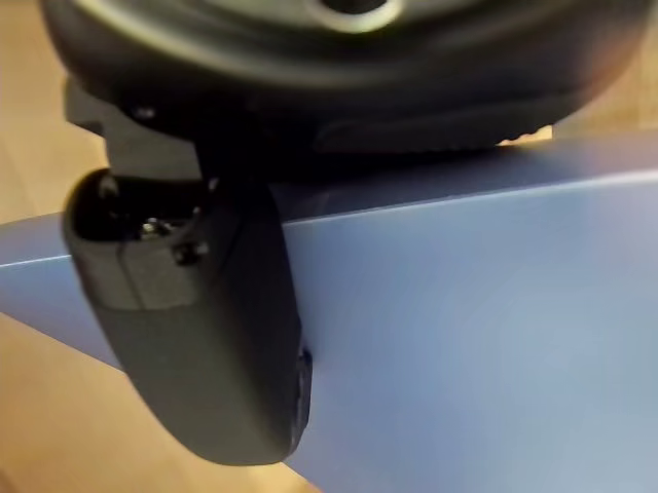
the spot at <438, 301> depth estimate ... 8.4 centimetres
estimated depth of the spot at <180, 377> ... 6.3 centimetres
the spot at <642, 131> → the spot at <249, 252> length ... 9.9 centimetres
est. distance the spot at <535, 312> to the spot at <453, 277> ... 2.4 centimetres
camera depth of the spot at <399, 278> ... 8.2 centimetres
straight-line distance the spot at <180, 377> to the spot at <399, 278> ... 5.5 centimetres
